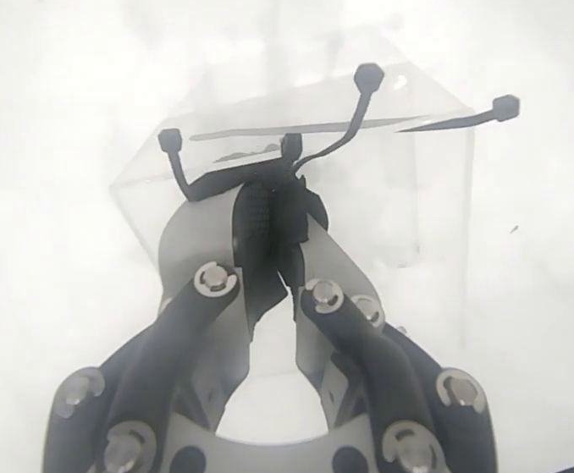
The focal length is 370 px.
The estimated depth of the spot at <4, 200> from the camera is 6.0 inches.
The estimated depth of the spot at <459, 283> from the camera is 7.2 inches.
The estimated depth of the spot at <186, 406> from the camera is 3.0 inches.
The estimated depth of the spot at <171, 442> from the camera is 2.6 inches.
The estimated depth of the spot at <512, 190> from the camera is 5.9 inches.
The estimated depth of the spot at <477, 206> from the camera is 6.1 inches.
